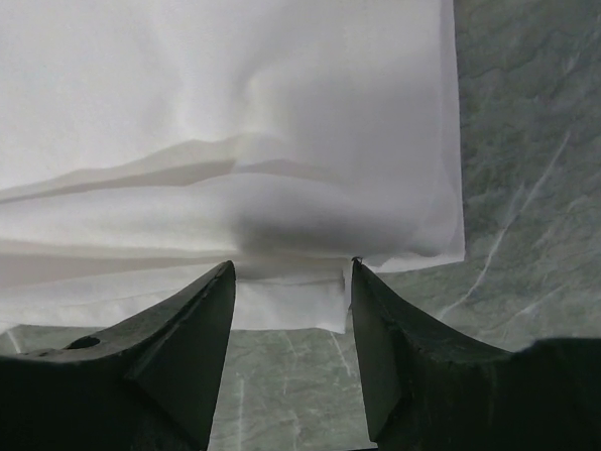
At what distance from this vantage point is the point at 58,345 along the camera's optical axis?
0.213m

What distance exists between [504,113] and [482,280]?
74mm

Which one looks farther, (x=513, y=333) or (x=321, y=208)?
(x=513, y=333)

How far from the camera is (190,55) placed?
126 mm

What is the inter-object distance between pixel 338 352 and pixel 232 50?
0.489 ft

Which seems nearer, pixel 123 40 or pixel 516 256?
pixel 123 40

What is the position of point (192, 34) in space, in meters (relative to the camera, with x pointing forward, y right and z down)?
(0.122, -0.034, -0.059)

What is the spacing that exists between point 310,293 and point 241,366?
3.00 inches

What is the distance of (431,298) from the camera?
0.178 meters

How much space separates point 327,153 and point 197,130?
0.047 m

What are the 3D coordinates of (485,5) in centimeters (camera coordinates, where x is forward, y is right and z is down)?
(11.3, 5.4, -6.4)

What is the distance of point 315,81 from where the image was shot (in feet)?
0.417

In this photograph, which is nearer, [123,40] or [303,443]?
[123,40]

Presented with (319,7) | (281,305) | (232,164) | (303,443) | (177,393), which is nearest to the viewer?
(177,393)

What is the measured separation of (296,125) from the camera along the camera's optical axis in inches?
5.32

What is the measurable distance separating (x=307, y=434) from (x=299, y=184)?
0.595 ft

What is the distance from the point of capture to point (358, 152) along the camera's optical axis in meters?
0.138

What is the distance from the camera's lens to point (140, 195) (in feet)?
0.481

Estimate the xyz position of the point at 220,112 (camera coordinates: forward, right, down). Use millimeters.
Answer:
(136, -27, -39)

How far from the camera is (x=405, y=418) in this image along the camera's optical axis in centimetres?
6.8

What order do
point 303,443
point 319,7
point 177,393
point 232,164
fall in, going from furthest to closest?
point 303,443 → point 232,164 → point 319,7 → point 177,393

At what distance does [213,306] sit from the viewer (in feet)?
0.378
